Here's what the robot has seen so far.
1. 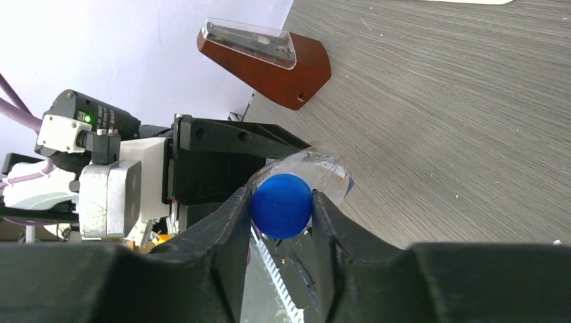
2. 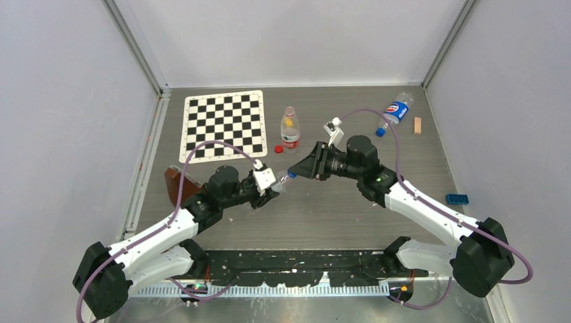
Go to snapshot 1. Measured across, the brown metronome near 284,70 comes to 100 millimeters.
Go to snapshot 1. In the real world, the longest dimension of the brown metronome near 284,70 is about 201 millimeters.
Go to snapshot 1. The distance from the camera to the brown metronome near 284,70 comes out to 449 millimeters.
